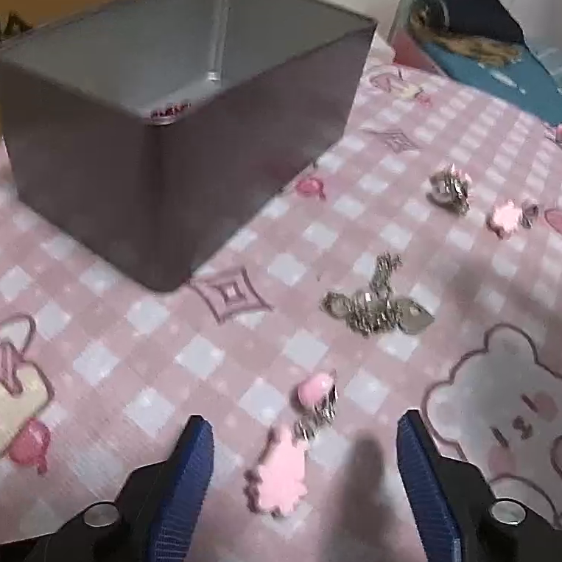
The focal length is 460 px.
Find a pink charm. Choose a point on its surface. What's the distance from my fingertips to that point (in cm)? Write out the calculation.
Where the fingertips would meet: pixel (300, 438), depth ~ 13.1 cm
Pink charm: pixel (278, 487), depth ~ 12.3 cm
Ahead = object depth - fingertip depth = 12.3 - 13.1 = -0.8 cm
Right of the fingertips ~ -0.6 cm
Down from the fingertips ~ 1.3 cm
Total distance = sqrt(ahead**2 + right**2 + down**2) = sqrt((-0.8)**2 + (-0.6)**2 + 1.3**2) = 1.6 cm
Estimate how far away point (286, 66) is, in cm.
13.1
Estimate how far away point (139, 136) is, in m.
0.10
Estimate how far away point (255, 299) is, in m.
0.16
